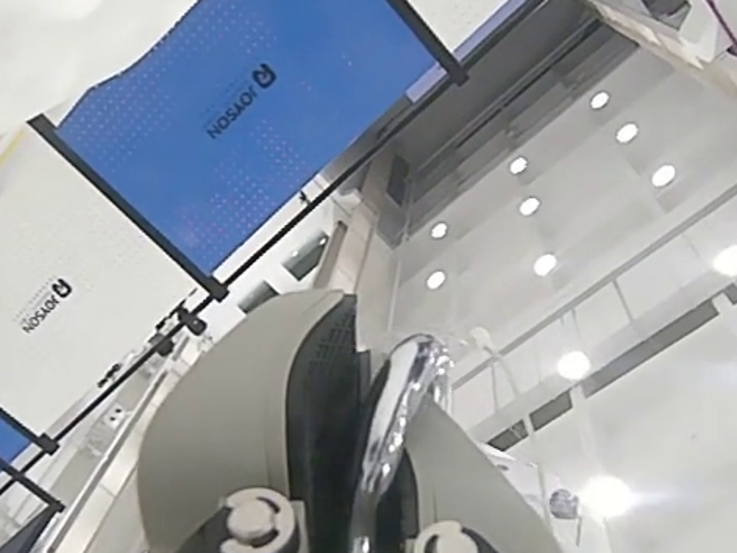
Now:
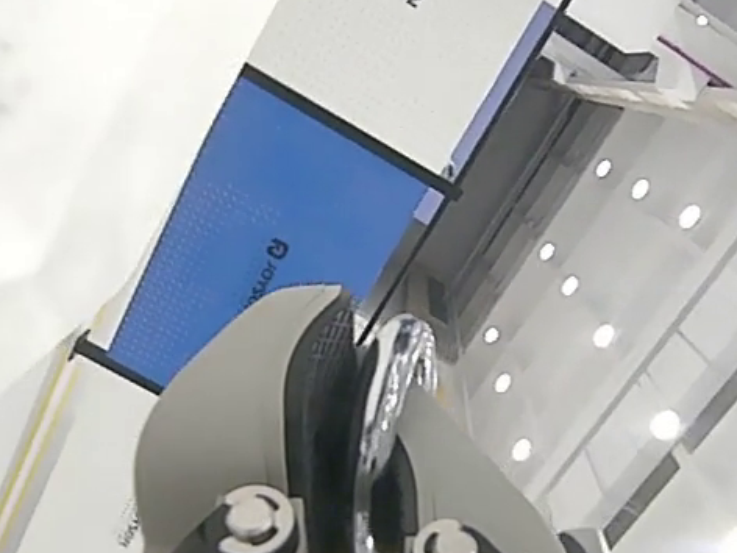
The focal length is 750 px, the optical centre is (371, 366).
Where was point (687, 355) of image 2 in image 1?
[615, 306]
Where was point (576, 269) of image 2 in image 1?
[541, 192]
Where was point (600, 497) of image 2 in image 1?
[491, 413]
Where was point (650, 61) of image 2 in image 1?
[682, 7]
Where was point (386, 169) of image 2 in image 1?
[403, 31]
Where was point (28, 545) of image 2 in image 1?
out of view
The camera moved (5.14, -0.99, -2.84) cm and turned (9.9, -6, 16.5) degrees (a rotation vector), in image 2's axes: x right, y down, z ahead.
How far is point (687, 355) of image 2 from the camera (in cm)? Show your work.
In image 1: (615, 306)
Lens distortion: small
Without the rotation = (615, 306) rotated by (-9.9, 6, -16.5) degrees = (693, 354)
Disparity in x = 693 - 687 = 6 px, too small to triangulate
Estimated depth: about 895.5 cm
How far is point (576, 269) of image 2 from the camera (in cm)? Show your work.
In image 1: (541, 192)
Lens distortion: small
Without the rotation = (541, 192) rotated by (-9.9, 6, -16.5) degrees = (580, 268)
Disparity in x = 580 - 576 = 4 px, too small to triangulate
Estimated depth: about 1022.2 cm
